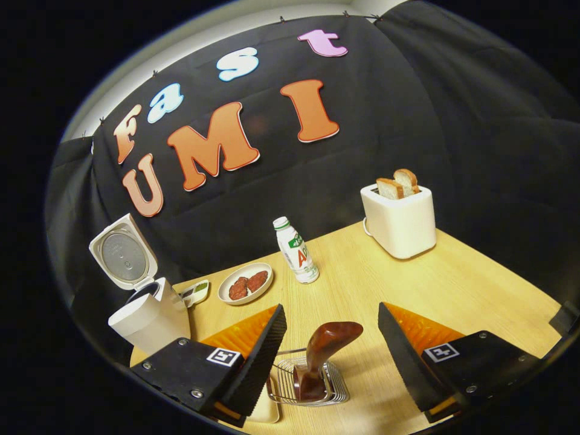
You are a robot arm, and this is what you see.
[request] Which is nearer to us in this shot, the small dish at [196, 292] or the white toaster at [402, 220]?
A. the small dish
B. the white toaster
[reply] B
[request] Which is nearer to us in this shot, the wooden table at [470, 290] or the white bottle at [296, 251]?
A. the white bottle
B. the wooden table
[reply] B
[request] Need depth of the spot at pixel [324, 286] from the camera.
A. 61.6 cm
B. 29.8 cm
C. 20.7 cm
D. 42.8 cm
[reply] D
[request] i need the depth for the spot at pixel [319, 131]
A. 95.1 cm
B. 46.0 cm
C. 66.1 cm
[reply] C
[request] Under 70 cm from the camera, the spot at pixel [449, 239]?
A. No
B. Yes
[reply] B
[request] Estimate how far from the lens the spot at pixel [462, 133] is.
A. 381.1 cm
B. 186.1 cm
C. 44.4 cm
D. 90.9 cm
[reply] C
